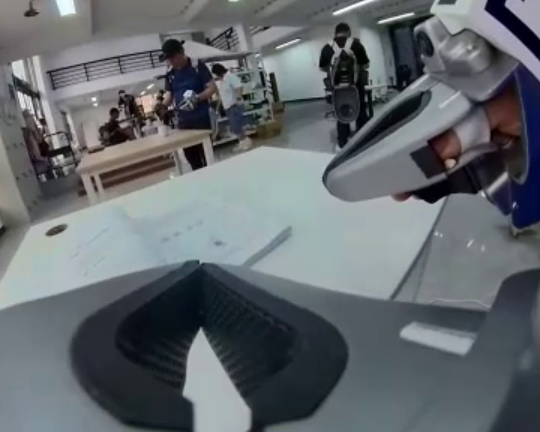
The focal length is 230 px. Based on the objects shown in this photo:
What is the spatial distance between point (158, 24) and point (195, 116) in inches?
119.35

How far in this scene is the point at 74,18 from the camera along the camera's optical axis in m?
1.70

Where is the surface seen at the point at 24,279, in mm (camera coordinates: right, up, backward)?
(-375, -137, -240)

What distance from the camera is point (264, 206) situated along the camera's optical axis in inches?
17.06

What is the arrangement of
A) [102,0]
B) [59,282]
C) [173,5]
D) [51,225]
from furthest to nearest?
[173,5]
[102,0]
[51,225]
[59,282]

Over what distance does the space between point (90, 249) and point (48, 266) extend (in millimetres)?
85

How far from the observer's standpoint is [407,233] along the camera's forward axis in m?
0.32

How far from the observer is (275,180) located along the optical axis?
53.4 centimetres

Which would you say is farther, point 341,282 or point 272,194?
point 272,194

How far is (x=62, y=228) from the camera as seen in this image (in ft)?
1.29

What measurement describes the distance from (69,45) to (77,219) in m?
4.21

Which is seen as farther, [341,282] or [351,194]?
[341,282]

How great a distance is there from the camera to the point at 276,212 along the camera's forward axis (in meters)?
0.41

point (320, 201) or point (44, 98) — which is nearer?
point (320, 201)

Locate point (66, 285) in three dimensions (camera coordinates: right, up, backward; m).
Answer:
(-0.274, -0.121, -0.247)

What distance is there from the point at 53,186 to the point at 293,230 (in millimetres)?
4536

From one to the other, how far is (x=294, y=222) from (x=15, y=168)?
11.606 feet

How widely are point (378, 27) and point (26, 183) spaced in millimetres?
8563

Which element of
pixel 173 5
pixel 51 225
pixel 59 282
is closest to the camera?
pixel 59 282

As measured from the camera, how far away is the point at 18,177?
1781mm

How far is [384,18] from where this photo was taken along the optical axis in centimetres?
471.1

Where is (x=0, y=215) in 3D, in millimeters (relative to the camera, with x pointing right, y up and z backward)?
(-3355, -271, -1683)

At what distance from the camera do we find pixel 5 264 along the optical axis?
1295mm
